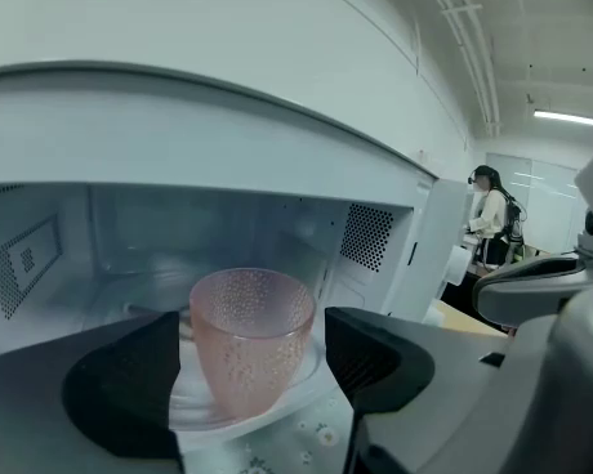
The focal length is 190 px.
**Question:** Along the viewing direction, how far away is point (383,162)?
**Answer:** 9.7cm.

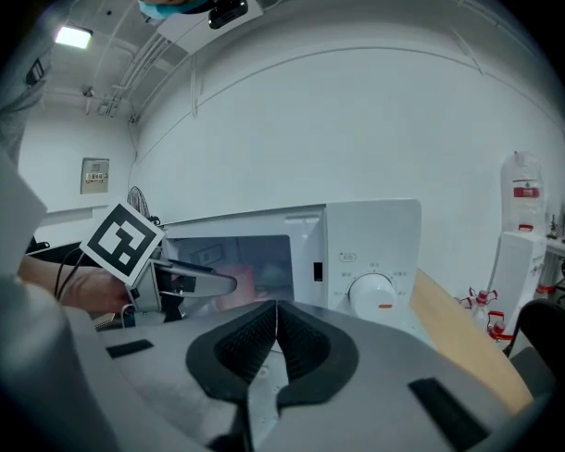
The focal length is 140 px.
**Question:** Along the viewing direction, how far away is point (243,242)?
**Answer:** 48.8cm.

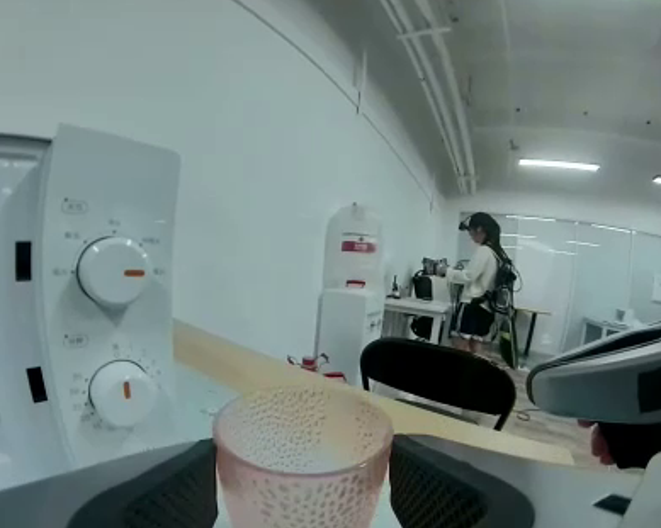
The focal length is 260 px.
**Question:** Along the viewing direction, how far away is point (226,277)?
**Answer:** 91.3cm.

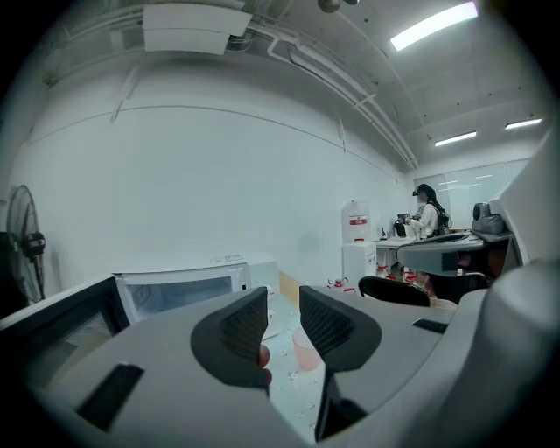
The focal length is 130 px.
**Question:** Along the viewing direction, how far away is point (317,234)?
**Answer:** 126.4cm.

